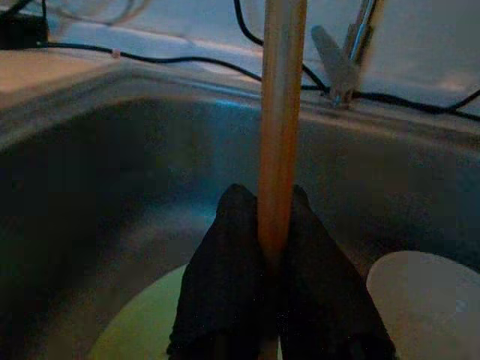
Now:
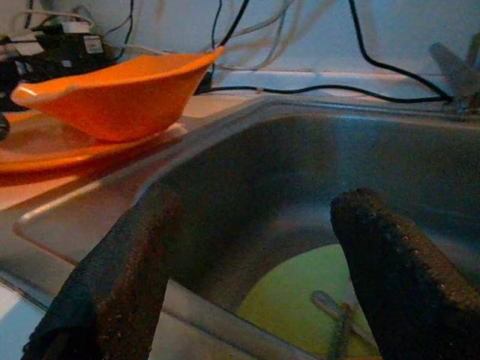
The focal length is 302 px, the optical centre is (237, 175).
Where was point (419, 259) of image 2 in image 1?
on the gripper
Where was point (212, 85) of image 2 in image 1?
[49, 39]
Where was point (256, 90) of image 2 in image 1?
[111, 53]
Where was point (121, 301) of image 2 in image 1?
on the gripper
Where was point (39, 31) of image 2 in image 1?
out of view
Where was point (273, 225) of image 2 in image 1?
[133, 235]
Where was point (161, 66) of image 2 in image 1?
out of view
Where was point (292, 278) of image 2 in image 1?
[156, 307]
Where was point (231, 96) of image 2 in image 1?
[74, 58]
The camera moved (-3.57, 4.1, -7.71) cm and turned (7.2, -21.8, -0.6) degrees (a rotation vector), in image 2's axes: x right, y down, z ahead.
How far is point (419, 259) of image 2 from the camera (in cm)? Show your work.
Same point in image 1: it moves with the camera, so can't triangulate
Depth by eye ≈ 6.4 cm
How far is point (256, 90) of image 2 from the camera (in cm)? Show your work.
Same point in image 1: (111, 53)
Lens distortion: small
Corrected for the turn = (111, 53) rotated by (-7.2, 21.8, 0.6) degrees = (236, 102)
Parallax in x = 236 - 256 = -20 px
Pixels from centre = 236 - 237 = -1 px
Depth = (focal length · move right - pixels from centre · move ahead) / parallax = (302 · (-3.57) - (-1) · (-7.71)) / (-20) = (-1078.14 - 7.71) / (-20) = -1085.85 / (-20) = 54.3 cm
